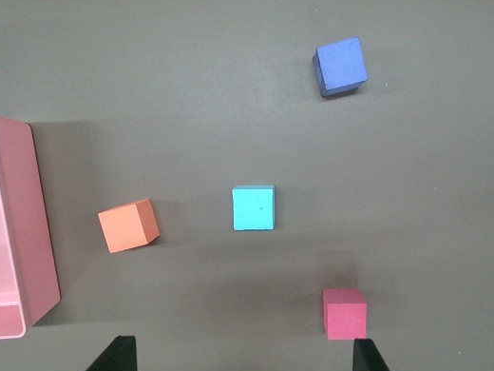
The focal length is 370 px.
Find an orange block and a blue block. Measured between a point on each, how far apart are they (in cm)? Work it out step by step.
Orange block: pixel (130, 226), depth ≈ 53.8 cm
Blue block: pixel (339, 67), depth ≈ 50.3 cm
Offset in the image plane ≈ 37.2 cm
Depth offset = 53.8 - 50.3 = 3.5 cm
Distance = sqrt(offset in the image plane^2 + depth offset^2) = sqrt(37.2^2 + 3.5^2) = 37.4 cm
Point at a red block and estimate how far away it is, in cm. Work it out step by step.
Position in the image: (346, 307)
Edge pixels: (345, 289), (345, 339)
Apparent span = 339 - 289 = 50 px
Physical span ≈ 7.5 cm
Depth = focal length * physical span / apparent span = 370 * 7.5 / 50 = 55.5 cm
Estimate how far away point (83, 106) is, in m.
0.574
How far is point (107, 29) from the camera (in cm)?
55.6
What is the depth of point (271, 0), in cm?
54.4
